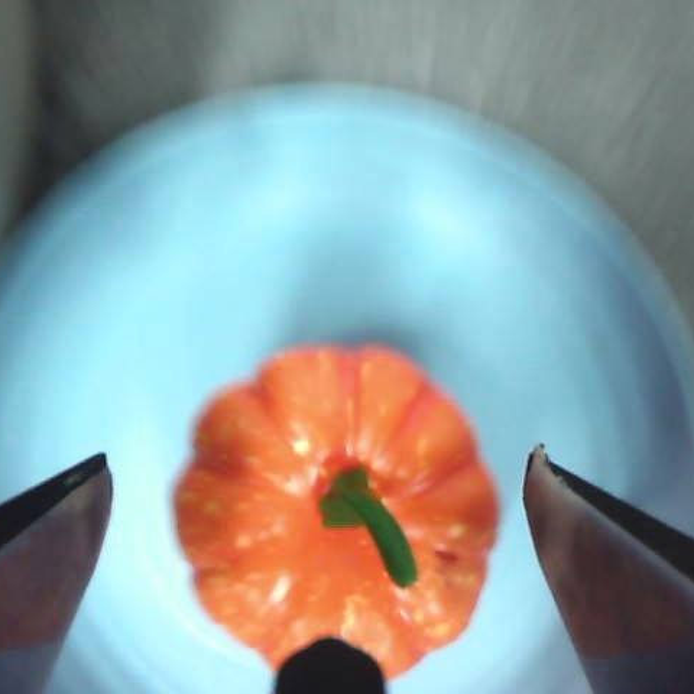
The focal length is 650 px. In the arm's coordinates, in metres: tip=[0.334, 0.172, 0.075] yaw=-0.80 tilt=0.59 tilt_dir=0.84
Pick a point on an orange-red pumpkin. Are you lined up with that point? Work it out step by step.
Orange-red pumpkin: pixel (337, 528)
Spot straight below the gripper: (319, 471)
Error right in the picture ≈ 0.004 m
Error up in the picture ≈ -0.011 m
Picture right, in the arm's axes = (cos(yaw), sin(yaw)) = (cos(-0.80), sin(-0.80)) = (0.697, -0.717)
Picture up, in the arm's axes = (-sin(yaw), cos(yaw)) = (0.717, 0.697)
Move = error right × picture right + error up × picture up = 0.004 × (0.697, -0.717) + (-0.011) × (0.717, 0.697) = (-0.005, -0.011) m
Goal = tip + move = (0.334, 0.172) + (-0.005, -0.011) = (0.329, 0.161) m
Length of the move = √((-0.005)² + (-0.011)²) = 0.012 m
Lined up (within 0.02 m)? 0.012 < 0.02, so yes
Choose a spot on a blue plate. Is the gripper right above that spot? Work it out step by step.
Blue plate: pixel (323, 217)
Spot straight below the gripper: (319, 471)
Error right in the picture ≈ -0.001 m
Error up in the picture ≈ 0.079 m
Picture right, in the arm's axes = (cos(yaw), sin(yaw)) = (cos(-0.80), sin(-0.80)) = (0.697, -0.717)
Picture up, in the arm's axes = (-sin(yaw), cos(yaw)) = (0.717, 0.697)
Move = error right × picture right + error up × picture up = -0.001 × (0.697, -0.717) + 0.079 × (0.717, 0.697) = (0.056, 0.056) m
Goal = tip + move = (0.334, 0.172) + (0.056, 0.056) = (0.390, 0.228) m
Length of the move = √(0.056² + 0.056²) = 0.079 m
Lined up (within 0.02 m)? 0.079 ≥ 0.02, so no
